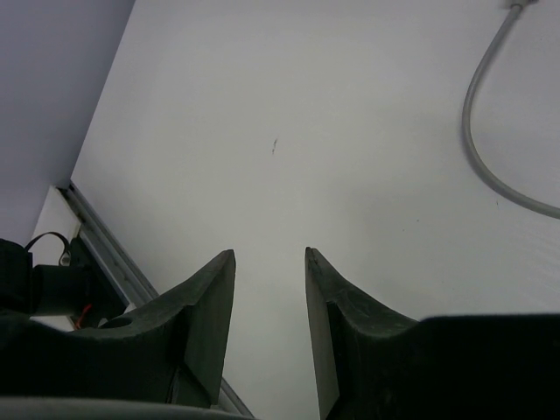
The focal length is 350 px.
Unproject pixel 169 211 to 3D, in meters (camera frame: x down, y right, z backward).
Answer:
(-0.001, -0.121, -0.372)

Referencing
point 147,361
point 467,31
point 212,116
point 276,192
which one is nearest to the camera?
point 147,361

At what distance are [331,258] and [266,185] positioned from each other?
8.7cm

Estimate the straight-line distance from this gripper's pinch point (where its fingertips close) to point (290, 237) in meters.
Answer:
0.110

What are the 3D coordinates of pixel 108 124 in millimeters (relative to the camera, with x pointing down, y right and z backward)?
(-135, -267, -528)

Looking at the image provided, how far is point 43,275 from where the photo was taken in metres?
0.403

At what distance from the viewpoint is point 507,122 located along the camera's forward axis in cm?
17.9

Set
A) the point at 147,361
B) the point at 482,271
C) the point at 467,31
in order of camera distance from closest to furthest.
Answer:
the point at 147,361
the point at 482,271
the point at 467,31

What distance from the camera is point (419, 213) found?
20.1 cm

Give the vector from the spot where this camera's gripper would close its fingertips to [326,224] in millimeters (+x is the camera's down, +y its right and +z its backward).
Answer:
(-11, 36, -91)

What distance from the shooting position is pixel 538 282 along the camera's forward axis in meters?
0.159

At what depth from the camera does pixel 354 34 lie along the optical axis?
0.833 feet

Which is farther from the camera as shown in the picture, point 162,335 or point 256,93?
point 256,93

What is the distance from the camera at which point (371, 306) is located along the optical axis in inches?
3.35

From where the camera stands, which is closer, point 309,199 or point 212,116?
point 309,199

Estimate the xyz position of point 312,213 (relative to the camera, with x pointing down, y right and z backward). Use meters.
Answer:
(0.001, 0.022, -0.250)

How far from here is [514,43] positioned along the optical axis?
0.603 ft

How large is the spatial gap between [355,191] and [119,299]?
1.030 feet

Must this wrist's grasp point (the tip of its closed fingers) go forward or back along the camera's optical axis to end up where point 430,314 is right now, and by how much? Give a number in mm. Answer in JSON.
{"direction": "forward", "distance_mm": 38}

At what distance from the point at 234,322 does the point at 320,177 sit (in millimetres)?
136

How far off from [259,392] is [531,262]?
0.195 metres

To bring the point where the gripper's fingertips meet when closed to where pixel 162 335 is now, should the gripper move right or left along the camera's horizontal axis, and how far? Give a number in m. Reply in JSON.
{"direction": "left", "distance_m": 0.017}

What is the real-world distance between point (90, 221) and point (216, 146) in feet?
0.938

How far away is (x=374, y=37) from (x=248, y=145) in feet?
0.433

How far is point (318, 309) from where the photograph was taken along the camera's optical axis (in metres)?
0.100

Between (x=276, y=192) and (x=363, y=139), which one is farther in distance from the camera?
(x=276, y=192)

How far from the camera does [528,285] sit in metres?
0.161
